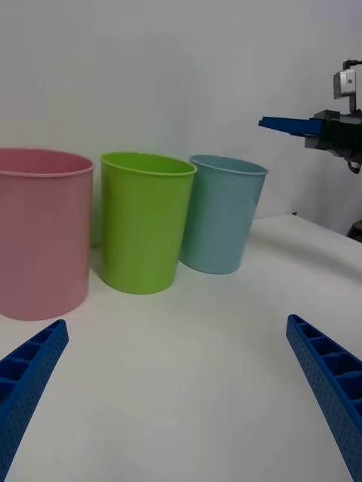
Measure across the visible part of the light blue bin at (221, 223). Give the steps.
True size ~ 25.2 cm
Edge pixels: (214, 273), (229, 158)
Size in the image = sqrt((229 - 214)**2 + (273 - 158)**2) = 116 px
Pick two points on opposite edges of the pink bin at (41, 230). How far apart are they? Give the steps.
True size ~ 25.1 cm
Edge pixels: (47, 150), (47, 318)
Size in the image = 318 - 150 = 168 px
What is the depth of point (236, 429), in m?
0.318
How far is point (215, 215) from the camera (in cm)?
54.3
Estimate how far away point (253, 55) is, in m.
0.653
